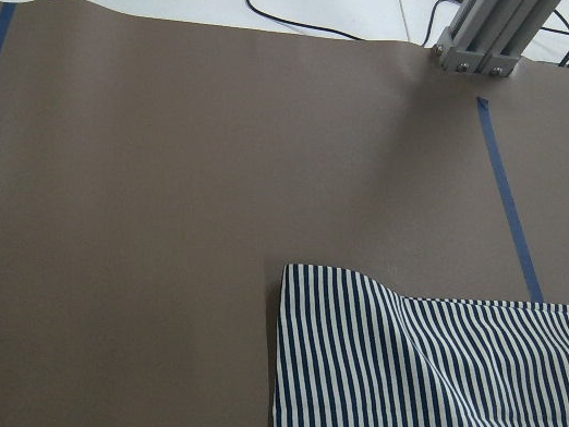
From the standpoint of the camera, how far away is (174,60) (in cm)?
41.4

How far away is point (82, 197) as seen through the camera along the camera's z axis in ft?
1.10

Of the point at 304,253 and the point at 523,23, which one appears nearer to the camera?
the point at 304,253

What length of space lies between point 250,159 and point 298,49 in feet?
0.42

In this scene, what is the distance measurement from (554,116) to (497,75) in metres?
0.06

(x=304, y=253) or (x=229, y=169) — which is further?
(x=229, y=169)

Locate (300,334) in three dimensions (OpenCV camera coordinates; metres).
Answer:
(0.010, 0.076, 0.314)

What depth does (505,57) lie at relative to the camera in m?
0.45

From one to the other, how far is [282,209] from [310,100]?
0.11 metres

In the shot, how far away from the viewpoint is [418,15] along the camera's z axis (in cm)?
68.5

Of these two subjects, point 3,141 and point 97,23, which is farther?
point 97,23

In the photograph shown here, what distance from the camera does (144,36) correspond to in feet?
1.38

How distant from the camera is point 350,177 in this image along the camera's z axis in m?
0.39

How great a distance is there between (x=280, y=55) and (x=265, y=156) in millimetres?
110

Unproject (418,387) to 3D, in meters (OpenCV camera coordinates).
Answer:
(0.081, 0.105, 0.305)

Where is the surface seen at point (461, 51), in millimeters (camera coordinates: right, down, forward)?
(152, -139, 444)

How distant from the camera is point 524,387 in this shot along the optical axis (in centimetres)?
32.0

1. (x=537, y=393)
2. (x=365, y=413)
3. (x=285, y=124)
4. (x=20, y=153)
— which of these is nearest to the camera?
(x=365, y=413)

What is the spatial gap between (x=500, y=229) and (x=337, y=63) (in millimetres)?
194

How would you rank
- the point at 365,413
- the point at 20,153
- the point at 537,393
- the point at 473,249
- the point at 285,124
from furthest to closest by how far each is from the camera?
the point at 285,124 > the point at 473,249 > the point at 20,153 > the point at 537,393 > the point at 365,413

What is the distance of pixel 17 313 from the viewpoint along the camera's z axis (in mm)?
290

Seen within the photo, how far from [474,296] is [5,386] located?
0.980 feet

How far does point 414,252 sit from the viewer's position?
0.36m
